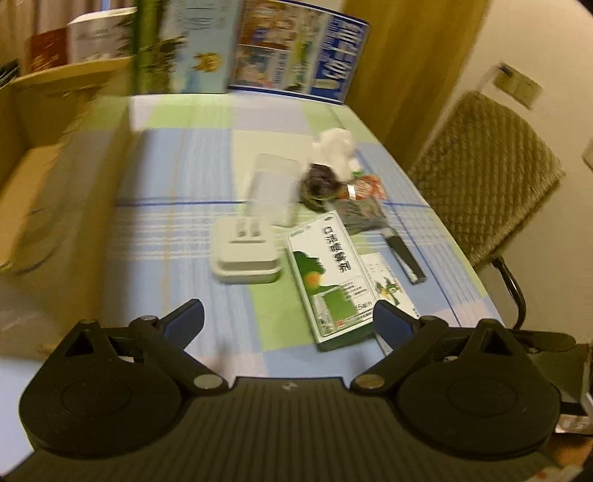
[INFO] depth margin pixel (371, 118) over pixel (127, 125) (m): 0.50
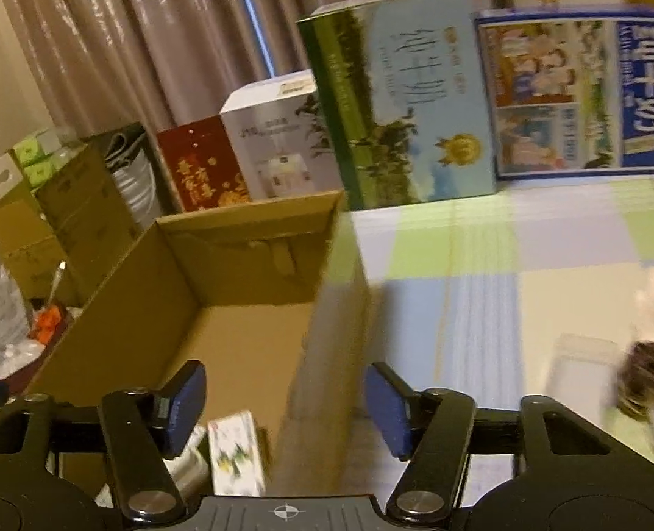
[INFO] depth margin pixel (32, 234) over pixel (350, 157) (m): 0.46
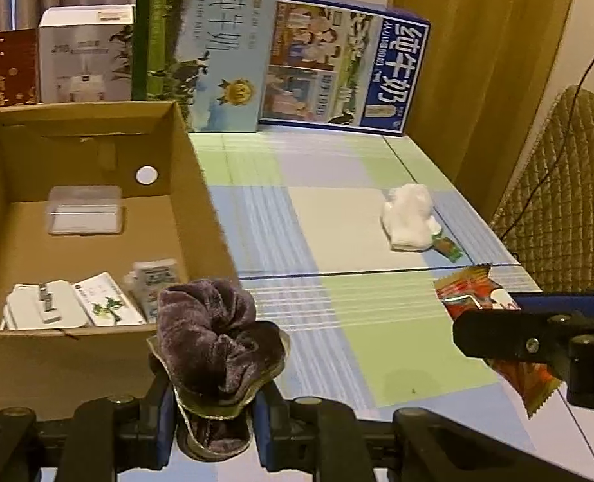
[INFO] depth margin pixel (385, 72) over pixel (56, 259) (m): 0.34
